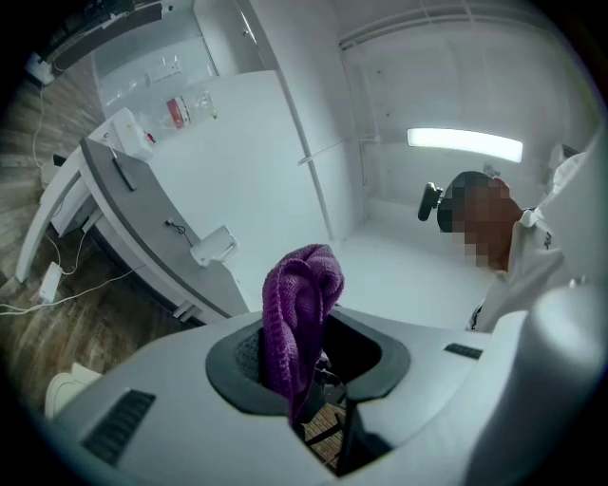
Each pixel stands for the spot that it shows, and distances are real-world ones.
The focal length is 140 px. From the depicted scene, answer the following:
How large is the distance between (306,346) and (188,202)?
50.78 inches

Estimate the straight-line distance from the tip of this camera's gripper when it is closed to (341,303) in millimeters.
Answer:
1805

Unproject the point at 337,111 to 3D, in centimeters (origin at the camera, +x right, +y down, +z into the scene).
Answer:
(43.4, -164.6, 149.2)

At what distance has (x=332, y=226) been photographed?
210.3 centimetres

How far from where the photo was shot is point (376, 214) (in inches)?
99.66

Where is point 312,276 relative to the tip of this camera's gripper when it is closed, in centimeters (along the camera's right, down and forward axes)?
(-0.3, -2.8, -1.9)

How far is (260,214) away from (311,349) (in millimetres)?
1400

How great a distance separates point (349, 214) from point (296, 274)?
2352 mm

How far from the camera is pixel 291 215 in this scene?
1617mm

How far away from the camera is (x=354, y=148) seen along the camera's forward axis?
1.89 metres

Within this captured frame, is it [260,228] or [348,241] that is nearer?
[260,228]

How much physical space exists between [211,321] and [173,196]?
4.542ft

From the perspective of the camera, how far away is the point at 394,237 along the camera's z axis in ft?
7.04

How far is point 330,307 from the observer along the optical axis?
0.09 m

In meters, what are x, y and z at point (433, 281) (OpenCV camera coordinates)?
(1.613, 0.542, 1.406)

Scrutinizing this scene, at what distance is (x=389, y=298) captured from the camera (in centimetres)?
150.5

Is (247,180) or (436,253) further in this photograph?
(436,253)

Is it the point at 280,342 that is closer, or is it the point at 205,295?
the point at 280,342

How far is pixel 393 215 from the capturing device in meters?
2.26

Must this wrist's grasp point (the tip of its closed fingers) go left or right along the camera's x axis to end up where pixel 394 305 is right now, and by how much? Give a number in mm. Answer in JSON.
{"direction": "right", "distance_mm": 1034}

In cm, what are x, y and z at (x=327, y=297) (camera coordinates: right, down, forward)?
(1.6, 4.0, 9.3)

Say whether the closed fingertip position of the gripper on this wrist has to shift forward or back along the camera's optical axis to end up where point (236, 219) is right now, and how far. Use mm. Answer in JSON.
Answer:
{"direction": "forward", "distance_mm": 1124}

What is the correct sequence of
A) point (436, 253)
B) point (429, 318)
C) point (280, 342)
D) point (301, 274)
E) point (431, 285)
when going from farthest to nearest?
1. point (436, 253)
2. point (431, 285)
3. point (429, 318)
4. point (301, 274)
5. point (280, 342)

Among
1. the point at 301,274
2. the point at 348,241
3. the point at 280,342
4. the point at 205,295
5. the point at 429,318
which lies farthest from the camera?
the point at 348,241

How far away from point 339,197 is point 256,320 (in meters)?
2.10

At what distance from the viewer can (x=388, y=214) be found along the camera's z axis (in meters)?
2.33

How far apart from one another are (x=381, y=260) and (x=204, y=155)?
2.36 meters
